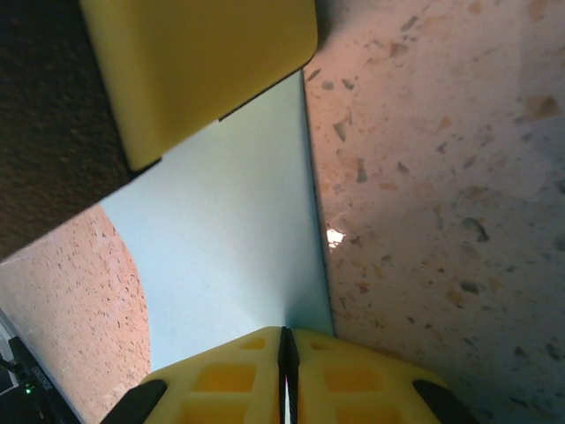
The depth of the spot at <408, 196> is 6.1 centimeters.
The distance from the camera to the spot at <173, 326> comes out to 13.7 centimeters.
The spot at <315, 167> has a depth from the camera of 7.2 centimeters.
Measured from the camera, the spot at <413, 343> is 6.9 centimeters away.
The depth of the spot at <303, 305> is 8.5 centimeters.
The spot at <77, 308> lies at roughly 22.2 centimeters from the camera.
